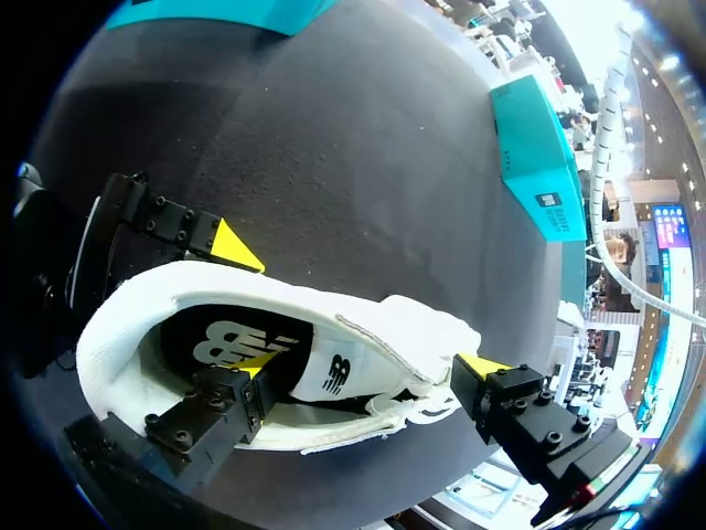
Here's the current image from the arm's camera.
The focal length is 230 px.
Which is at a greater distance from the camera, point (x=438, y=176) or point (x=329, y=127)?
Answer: point (x=438, y=176)
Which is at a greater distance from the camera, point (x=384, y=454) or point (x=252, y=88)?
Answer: point (x=384, y=454)
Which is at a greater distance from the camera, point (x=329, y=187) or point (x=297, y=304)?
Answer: point (x=329, y=187)
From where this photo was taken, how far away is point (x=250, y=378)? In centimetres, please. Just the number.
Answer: 7.5
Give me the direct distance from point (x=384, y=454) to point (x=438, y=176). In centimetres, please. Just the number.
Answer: 35.0
